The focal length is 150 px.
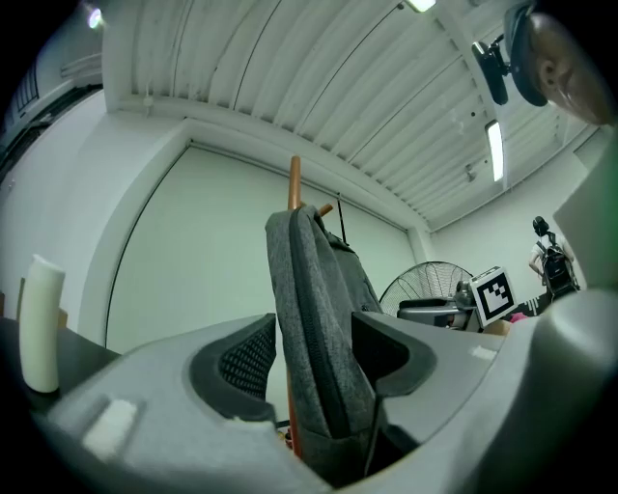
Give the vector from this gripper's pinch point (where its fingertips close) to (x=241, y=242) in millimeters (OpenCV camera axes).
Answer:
(-481, -68, 849)

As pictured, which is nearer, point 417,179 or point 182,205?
point 182,205

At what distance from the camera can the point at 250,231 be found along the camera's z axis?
102.5cm

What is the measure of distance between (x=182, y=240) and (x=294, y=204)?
0.872 metres

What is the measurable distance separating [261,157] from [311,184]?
0.610 metres

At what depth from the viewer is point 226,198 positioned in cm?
102.5

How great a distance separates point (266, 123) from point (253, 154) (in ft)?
1.197

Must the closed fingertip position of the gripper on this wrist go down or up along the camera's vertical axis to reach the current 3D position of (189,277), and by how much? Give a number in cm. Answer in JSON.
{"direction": "down", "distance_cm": 13.8}

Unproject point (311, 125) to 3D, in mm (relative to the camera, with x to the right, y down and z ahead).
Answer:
(16, -1263, 1293)

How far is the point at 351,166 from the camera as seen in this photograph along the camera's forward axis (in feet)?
5.579

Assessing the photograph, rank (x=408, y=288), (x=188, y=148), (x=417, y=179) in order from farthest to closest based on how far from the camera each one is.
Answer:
(x=417, y=179)
(x=188, y=148)
(x=408, y=288)

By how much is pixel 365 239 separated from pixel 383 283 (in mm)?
557

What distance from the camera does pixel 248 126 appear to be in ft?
3.672

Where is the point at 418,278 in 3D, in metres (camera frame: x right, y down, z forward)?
(0.570, 0.177, 0.653)

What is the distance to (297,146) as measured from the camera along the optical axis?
135.8cm

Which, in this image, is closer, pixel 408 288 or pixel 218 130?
pixel 408 288

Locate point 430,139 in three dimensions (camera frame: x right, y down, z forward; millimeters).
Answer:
(1503, -1321, 1268)

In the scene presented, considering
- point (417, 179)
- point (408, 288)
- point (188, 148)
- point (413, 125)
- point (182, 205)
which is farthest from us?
point (417, 179)

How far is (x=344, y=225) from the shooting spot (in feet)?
5.252

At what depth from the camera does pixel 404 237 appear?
2.310 m

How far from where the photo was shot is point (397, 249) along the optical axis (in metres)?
2.019

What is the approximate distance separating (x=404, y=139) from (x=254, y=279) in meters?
2.163

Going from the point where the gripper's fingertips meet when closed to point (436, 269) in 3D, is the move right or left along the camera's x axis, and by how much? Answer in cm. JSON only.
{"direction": "right", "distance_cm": 66.8}

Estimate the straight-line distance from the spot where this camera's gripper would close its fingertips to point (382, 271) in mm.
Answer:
1766

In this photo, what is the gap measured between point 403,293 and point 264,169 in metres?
1.553

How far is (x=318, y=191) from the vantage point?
1.617 meters
